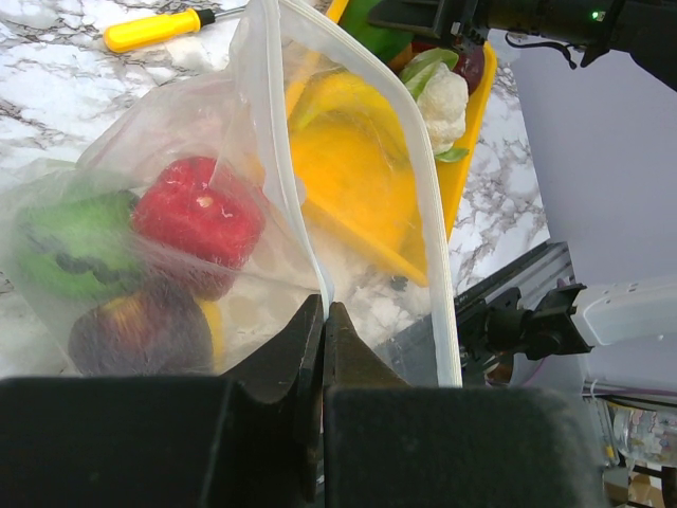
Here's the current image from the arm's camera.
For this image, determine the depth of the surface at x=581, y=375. about 817mm
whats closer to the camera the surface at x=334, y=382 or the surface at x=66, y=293 the surface at x=334, y=382
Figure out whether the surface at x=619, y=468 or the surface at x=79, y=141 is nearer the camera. the surface at x=79, y=141
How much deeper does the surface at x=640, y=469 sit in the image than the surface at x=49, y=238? about 732mm
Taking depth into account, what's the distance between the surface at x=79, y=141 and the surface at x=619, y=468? about 1179mm
